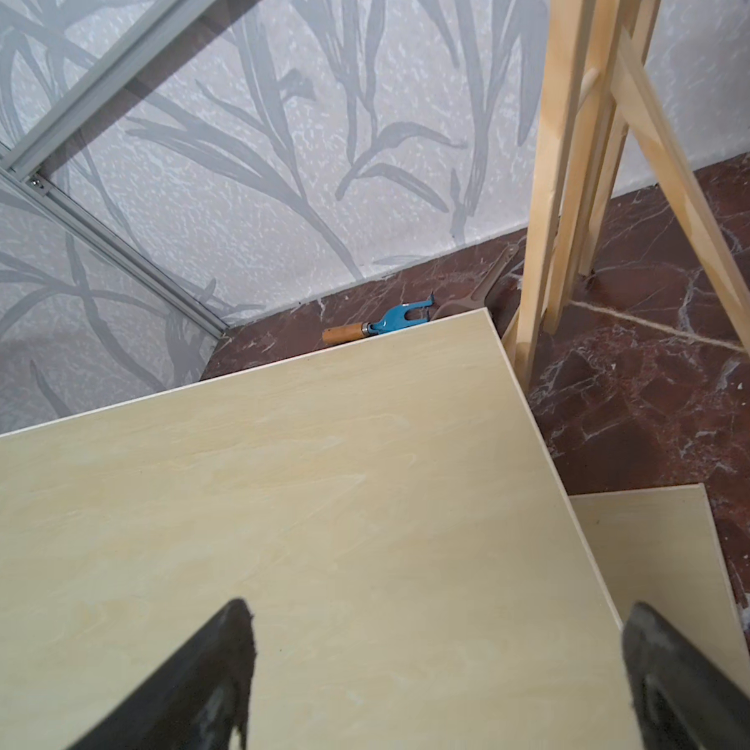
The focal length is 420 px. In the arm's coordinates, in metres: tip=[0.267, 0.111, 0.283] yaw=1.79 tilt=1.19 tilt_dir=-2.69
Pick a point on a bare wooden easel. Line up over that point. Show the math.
Bare wooden easel: pixel (599, 100)
Spot straight below the gripper: (589, 676)
Gap right in the image: about 0.081 m
Gap up in the image: about 0.218 m
Image right, in the arm's axes = (cos(yaw), sin(yaw)) = (cos(1.79), sin(1.79)) = (-0.217, 0.976)
Image up, in the arm's axes = (-sin(yaw), cos(yaw)) = (-0.976, -0.217)
Move = gap right * image right + gap up * image up = 0.081 * (-0.217, 0.976) + 0.218 * (-0.976, -0.217) = (-0.230, 0.032) m
Goal = tip + move = (0.267, 0.111) + (-0.230, 0.032) = (0.037, 0.143) m
Distance to move = sqrt((-0.230)^2 + 0.032^2) = 0.232 m
Lined up before moving (within 0.02 m)? 0.232 >= 0.02, so no
